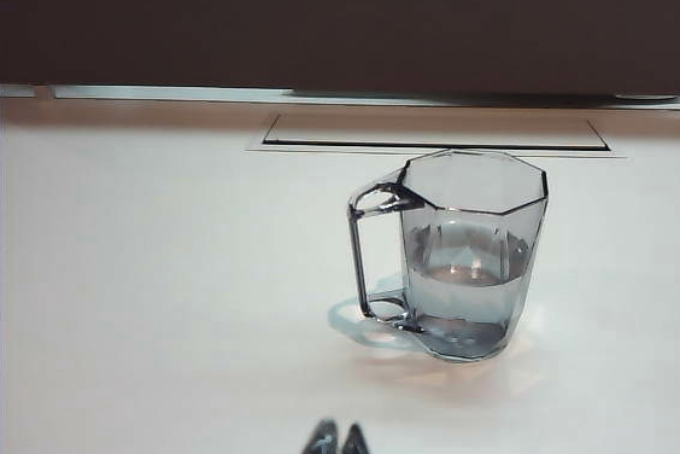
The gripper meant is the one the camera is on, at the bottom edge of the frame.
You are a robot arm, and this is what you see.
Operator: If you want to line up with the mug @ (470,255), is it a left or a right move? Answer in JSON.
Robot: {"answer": "right"}
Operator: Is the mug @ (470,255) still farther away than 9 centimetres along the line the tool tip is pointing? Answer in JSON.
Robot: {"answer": true}
